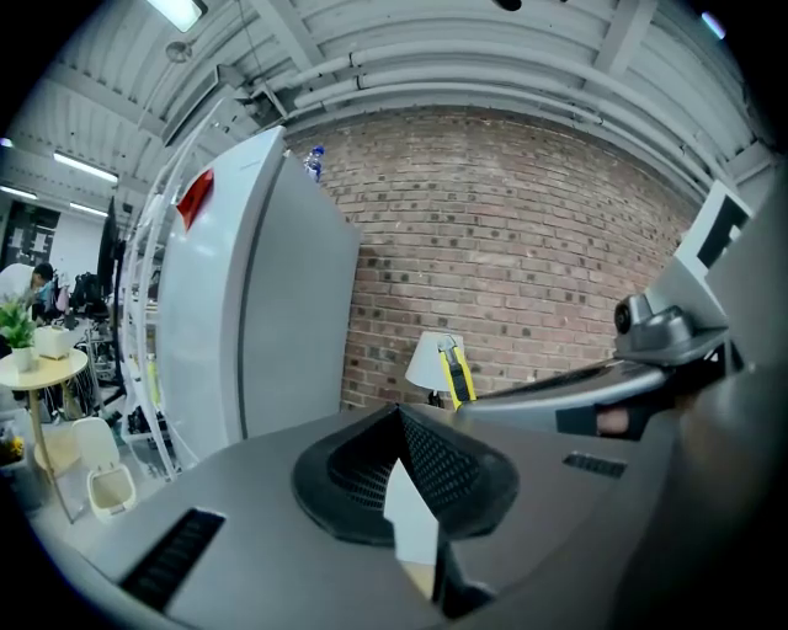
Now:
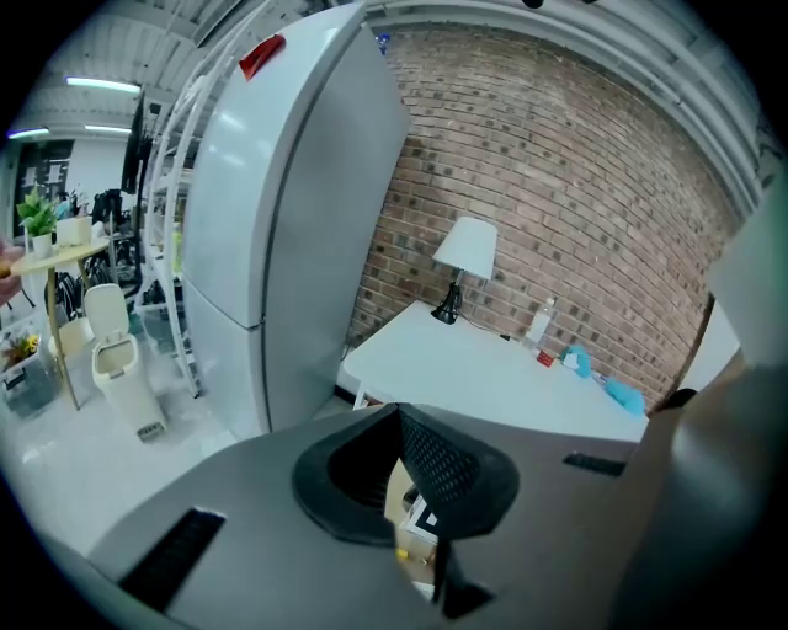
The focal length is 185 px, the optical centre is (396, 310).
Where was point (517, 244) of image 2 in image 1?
[485, 333]
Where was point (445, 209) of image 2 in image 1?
[408, 316]
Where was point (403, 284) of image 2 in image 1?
[383, 394]
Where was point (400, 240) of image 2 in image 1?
[372, 352]
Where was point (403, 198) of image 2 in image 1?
[367, 311]
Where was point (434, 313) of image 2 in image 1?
hidden
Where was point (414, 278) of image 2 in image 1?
[393, 387]
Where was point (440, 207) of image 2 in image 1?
[403, 314]
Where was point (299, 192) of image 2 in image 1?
[259, 365]
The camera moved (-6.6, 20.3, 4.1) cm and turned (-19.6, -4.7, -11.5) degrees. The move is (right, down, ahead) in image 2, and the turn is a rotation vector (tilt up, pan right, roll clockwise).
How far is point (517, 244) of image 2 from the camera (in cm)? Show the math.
Same point in image 1: (485, 333)
Lens distortion: too large to triangulate
Depth ≈ 66.0 cm
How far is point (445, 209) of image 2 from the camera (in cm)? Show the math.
Same point in image 1: (408, 316)
Lens distortion: too large to triangulate
Depth ≈ 71.8 cm
